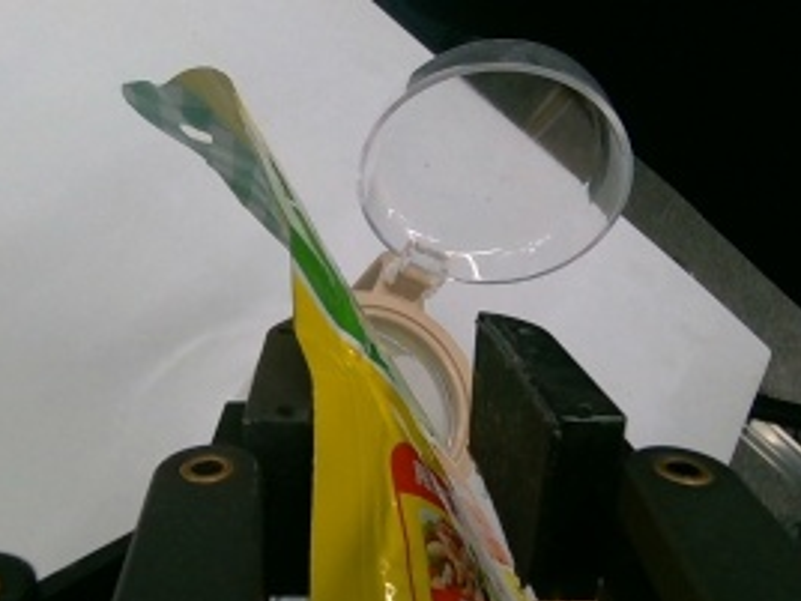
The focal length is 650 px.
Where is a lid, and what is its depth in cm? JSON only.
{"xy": [497, 153], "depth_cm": 19.6}
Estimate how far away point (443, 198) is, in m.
0.21
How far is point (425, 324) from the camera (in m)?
0.23
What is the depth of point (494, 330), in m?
0.10
